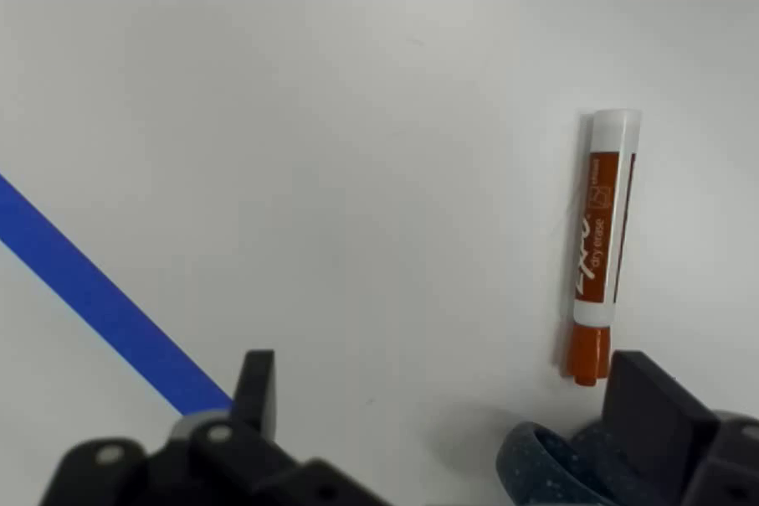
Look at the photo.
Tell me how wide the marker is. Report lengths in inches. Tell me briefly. A gripper closing on the marker needs an opening of about 0.8 inches.
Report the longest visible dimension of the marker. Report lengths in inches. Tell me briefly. The maximum extent of the marker is roughly 4.9 inches.
